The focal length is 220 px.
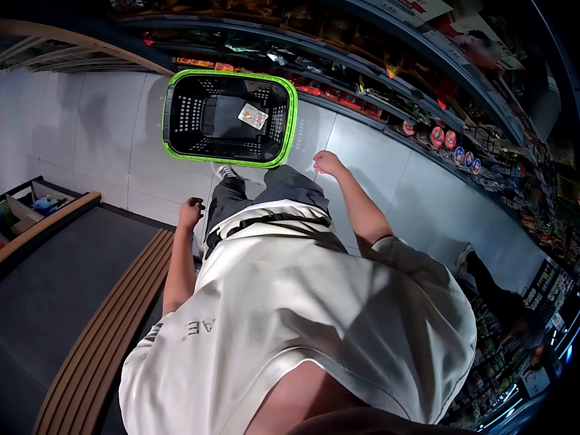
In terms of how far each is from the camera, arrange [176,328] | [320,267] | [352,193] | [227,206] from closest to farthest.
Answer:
[176,328] < [320,267] < [352,193] < [227,206]

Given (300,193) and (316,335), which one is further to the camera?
(300,193)

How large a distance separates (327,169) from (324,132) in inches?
28.75

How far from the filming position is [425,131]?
0.925m

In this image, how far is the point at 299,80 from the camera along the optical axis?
934 mm

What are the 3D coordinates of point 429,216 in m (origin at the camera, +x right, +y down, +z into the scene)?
(1.115, 0.008, 1.521)

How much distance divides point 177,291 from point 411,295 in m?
0.380

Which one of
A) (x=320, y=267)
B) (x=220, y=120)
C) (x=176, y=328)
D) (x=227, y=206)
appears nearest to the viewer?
(x=176, y=328)

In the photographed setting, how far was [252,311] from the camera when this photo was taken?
223 mm

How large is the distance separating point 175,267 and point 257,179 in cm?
92.2

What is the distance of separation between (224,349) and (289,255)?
5.96 inches

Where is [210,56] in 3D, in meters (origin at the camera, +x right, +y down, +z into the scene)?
(-0.362, -0.785, 0.820)

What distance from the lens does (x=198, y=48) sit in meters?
0.639

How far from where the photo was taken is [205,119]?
105.9 centimetres

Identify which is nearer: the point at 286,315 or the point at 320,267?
the point at 286,315

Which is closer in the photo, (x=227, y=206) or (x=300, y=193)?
(x=300, y=193)

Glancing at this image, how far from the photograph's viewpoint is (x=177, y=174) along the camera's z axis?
1.222 meters

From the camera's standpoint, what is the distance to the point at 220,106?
105.1 centimetres

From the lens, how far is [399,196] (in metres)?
1.429

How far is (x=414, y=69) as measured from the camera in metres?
0.430

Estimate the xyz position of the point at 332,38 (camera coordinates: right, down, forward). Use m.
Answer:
(0.117, -0.412, 0.391)

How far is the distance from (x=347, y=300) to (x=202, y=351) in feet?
0.499

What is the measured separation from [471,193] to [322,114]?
1535mm
